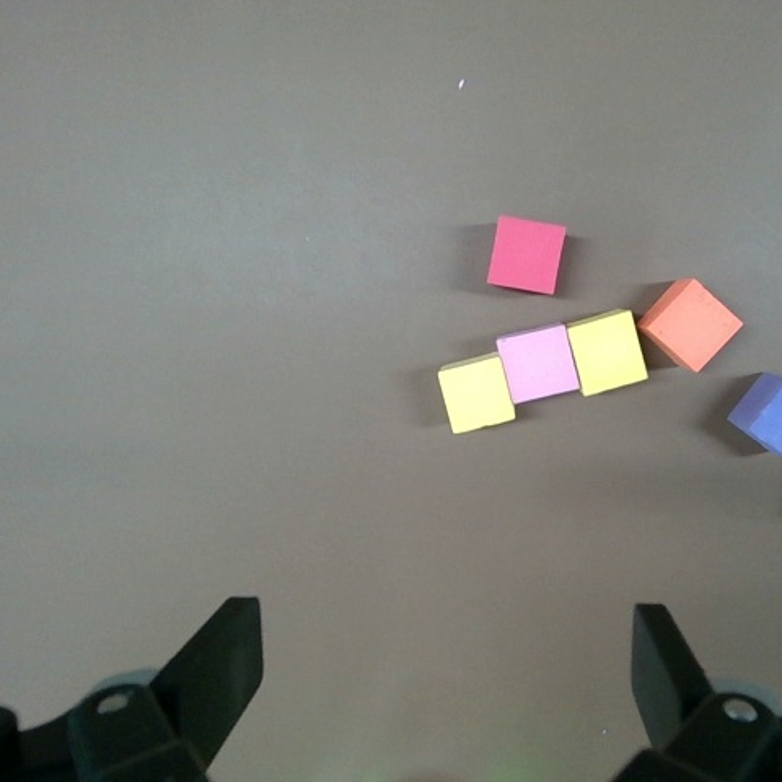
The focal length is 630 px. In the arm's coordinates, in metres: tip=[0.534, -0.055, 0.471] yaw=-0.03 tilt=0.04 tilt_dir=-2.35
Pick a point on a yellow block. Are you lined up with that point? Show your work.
Yellow block: pixel (476, 395)
Where the gripper would land: (489, 412)
Error right in the picture ≈ -0.012 m
Error up in the picture ≈ 0.017 m
Picture right, in the arm's axes = (cos(yaw), sin(yaw)) = (cos(-0.03), sin(-0.03)) = (1.000, -0.030)
Picture up, in the arm's axes = (-sin(yaw), cos(yaw)) = (0.030, 1.000)
Move = error right × picture right + error up × picture up = -0.012 × (1.000, -0.030) + 0.017 × (0.030, 1.000) = (-0.011, 0.017) m
Target = tip + move = (0.534, -0.055) + (-0.011, 0.017) = (0.523, -0.038) m
Length of the move = √((-0.011)² + 0.017²) = 0.02025 m
Lined up (within 0.02 m)? 0.02025 ≥ 0.02, so no
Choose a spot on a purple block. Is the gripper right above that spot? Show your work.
Purple block: pixel (538, 357)
Where the gripper would land: (489, 412)
Error right in the picture ≈ 0.046 m
Error up in the picture ≈ 0.049 m
Picture right, in the arm's axes = (cos(yaw), sin(yaw)) = (cos(-0.03), sin(-0.03)) = (1.000, -0.030)
Picture up, in the arm's axes = (-sin(yaw), cos(yaw)) = (0.030, 1.000)
Move = error right × picture right + error up × picture up = 0.046 × (1.000, -0.030) + 0.049 × (0.030, 1.000) = (0.047, 0.048) m
Target = tip + move = (0.534, -0.055) + (0.047, 0.048) = (0.581, -0.007) m
Length of the move = √(0.047² + 0.048²) = 0.067 m
Lined up (within 0.02 m)? 0.067 ≥ 0.02, so no
